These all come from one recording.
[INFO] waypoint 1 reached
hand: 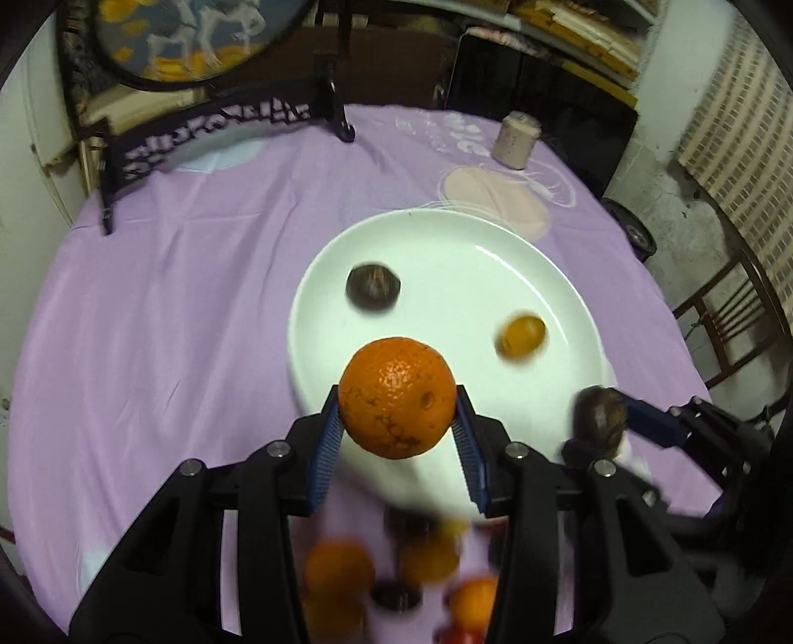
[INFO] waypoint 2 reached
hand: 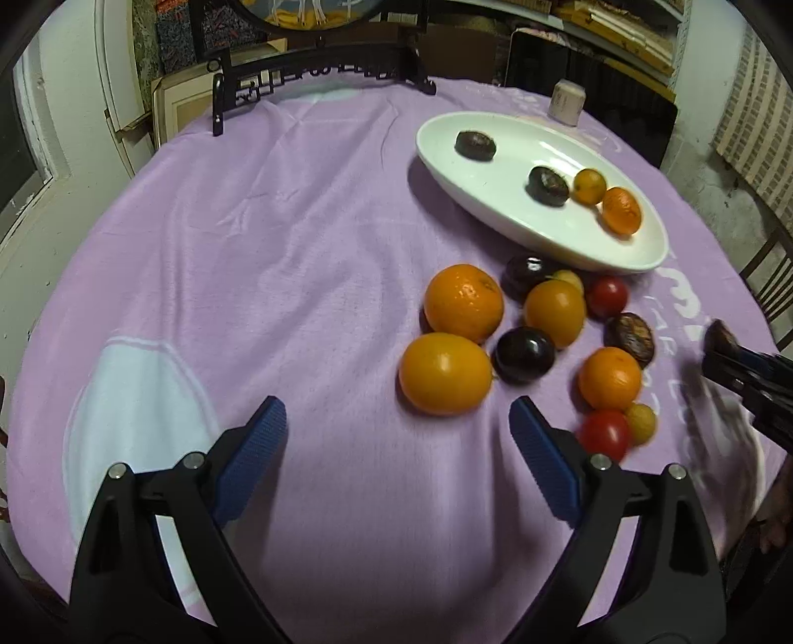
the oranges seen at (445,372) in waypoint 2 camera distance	0.117 m
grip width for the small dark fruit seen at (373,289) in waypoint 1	0.041 m
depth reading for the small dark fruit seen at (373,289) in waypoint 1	0.226 m
